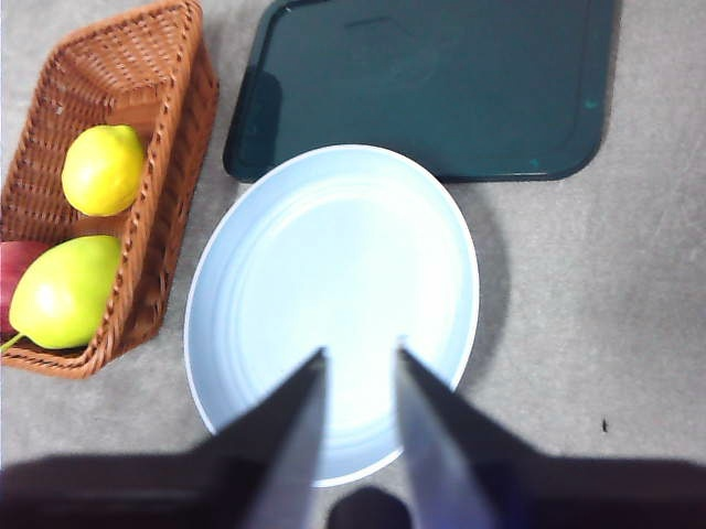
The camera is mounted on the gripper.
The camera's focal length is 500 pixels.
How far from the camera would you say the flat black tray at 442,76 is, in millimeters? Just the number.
319

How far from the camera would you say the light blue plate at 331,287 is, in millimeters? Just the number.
317

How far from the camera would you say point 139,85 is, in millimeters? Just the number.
466

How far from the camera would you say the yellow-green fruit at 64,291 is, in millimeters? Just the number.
324

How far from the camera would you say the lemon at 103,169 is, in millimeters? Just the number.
372

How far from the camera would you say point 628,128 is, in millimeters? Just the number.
262

